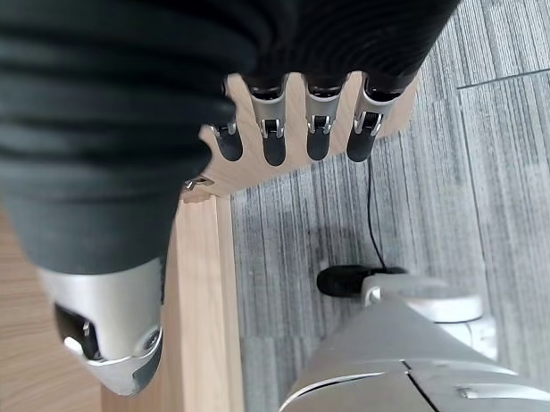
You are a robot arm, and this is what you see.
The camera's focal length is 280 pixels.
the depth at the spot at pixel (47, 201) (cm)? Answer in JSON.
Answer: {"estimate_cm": 4.5}
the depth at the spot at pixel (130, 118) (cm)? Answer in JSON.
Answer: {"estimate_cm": 4.5}
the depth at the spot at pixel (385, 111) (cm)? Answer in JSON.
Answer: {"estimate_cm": 14.3}
